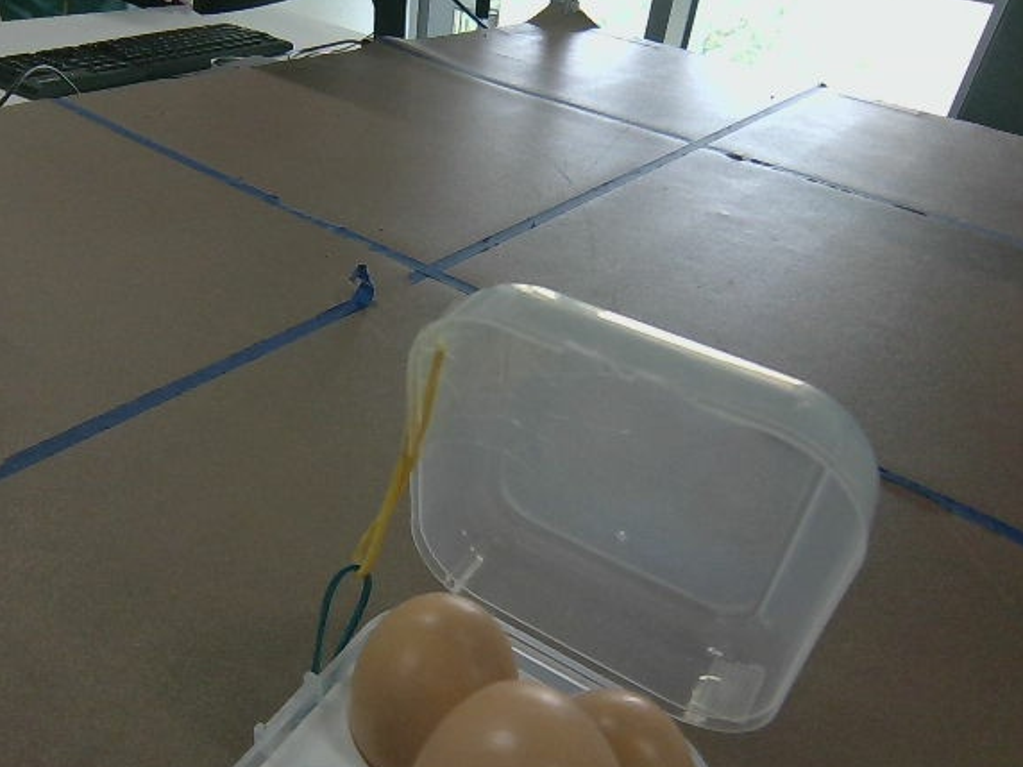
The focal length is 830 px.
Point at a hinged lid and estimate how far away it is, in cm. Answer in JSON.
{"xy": [634, 490], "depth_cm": 19.8}
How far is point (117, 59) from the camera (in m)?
1.081
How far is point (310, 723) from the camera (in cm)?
17.9
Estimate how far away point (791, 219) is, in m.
0.643
